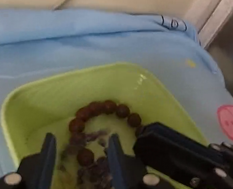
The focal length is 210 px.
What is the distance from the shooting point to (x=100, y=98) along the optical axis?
23.4cm

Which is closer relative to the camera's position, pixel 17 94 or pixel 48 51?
pixel 17 94

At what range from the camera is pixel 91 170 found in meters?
0.18

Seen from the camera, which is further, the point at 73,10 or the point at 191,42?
the point at 191,42

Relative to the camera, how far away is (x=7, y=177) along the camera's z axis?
0.236ft

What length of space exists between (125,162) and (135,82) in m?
0.15

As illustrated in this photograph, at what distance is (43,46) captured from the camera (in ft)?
0.90

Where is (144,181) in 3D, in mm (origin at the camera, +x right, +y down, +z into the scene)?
(13, 36, 80)

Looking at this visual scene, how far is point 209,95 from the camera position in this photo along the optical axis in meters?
0.38

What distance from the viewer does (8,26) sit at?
0.762 feet

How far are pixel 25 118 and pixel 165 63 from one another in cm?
27.8

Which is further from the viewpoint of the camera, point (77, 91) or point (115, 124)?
point (115, 124)

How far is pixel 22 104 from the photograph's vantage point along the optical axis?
163 mm

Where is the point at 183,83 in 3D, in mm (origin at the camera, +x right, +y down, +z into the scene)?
(122, -19, 360)

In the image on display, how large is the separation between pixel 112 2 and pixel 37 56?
0.18 m

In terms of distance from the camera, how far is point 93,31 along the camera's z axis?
324mm

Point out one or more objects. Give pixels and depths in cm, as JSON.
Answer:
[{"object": "green tray", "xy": [25, 102], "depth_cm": 16.5}]

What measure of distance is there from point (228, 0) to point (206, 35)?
0.13 metres
